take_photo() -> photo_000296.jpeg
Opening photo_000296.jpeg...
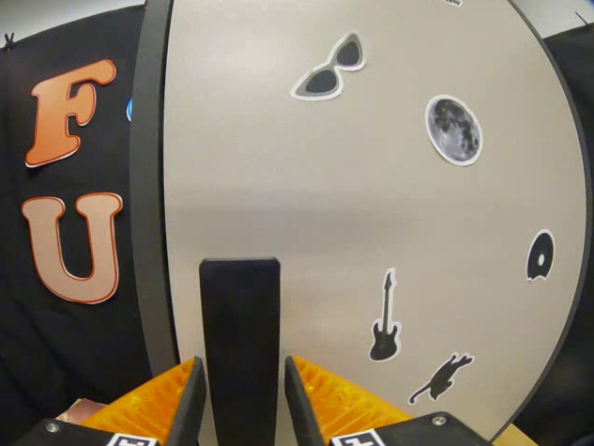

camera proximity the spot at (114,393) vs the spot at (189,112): the spot at (189,112)
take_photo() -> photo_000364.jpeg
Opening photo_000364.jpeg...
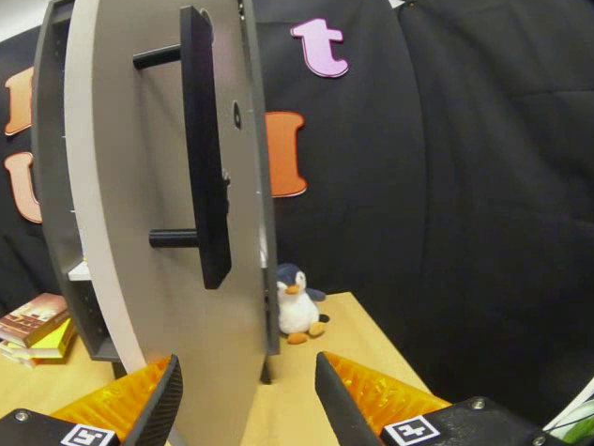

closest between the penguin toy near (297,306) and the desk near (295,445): the desk
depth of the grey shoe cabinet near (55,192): 38.7 cm
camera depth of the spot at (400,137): 99.1 cm
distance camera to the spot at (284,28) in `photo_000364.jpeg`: 85.4 cm
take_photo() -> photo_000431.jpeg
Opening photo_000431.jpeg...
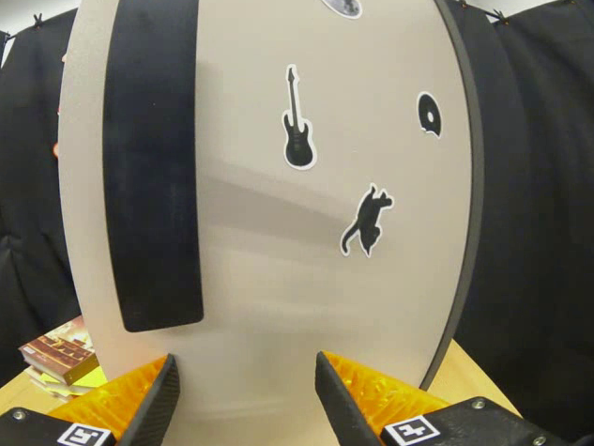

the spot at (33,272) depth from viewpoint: 72.4 cm
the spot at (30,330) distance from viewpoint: 67.7 cm
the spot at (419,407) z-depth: 8.5 cm
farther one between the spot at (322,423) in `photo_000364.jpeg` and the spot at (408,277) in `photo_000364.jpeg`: the spot at (408,277) in `photo_000364.jpeg`
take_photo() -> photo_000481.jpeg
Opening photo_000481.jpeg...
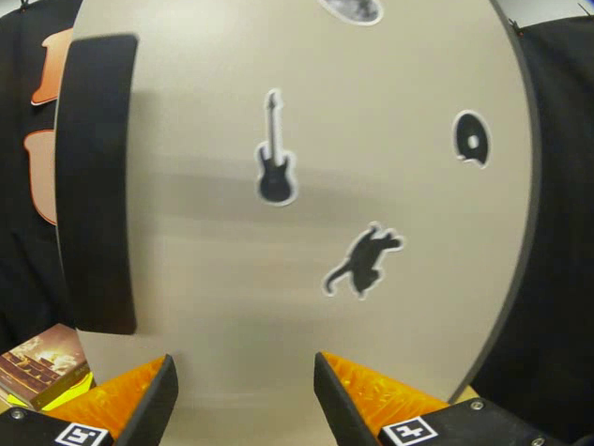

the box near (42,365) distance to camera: 37.3 cm
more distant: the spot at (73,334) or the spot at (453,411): the spot at (73,334)
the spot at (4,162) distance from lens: 57.4 cm
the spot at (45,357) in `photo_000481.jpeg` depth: 40.0 cm
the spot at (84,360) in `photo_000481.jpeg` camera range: 44.1 cm
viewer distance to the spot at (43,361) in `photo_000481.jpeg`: 38.5 cm
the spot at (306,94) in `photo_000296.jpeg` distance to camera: 13.9 cm
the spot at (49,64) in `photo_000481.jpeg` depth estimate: 56.1 cm
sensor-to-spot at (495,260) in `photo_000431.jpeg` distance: 84.5 cm
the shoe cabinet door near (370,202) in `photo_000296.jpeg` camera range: 14.6 cm
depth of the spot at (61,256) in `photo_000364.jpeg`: 39.4 cm
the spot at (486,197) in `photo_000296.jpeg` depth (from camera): 16.2 cm
